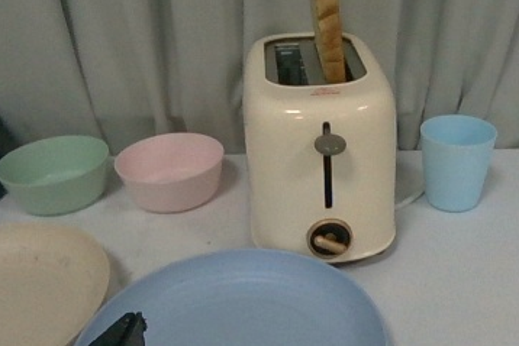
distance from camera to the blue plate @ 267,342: 444 mm
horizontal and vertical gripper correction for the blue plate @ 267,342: Left: 42 mm, down: 257 mm
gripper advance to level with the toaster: 333 mm
